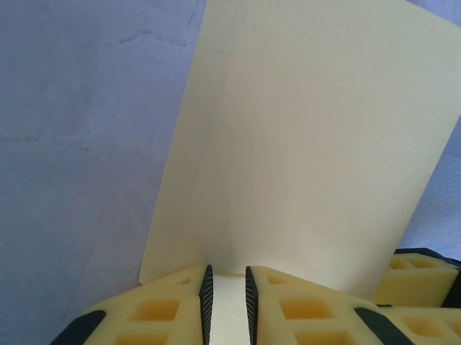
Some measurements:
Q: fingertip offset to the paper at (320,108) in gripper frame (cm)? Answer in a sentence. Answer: The hand-frame displacement from the fingertips to the paper at (320,108) is 3.2 centimeters to the right, 5.0 centimeters up and 2.9 centimeters forward.
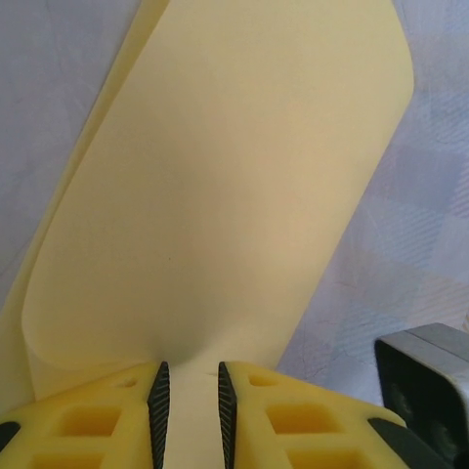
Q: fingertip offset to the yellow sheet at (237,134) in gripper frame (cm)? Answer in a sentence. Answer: The hand-frame displacement from the fingertips to the yellow sheet at (237,134) is 1.0 centimeters to the right, 5.5 centimeters up and 1.9 centimeters forward.
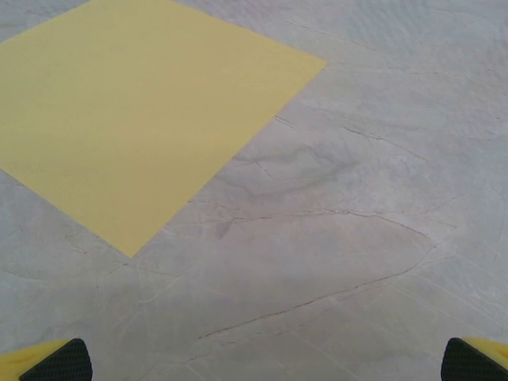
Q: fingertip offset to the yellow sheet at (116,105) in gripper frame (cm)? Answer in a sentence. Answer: The hand-frame displacement from the fingertips to the yellow sheet at (116,105) is 9.0 centimeters to the left, 4.0 centimeters up and 16.2 centimeters forward.
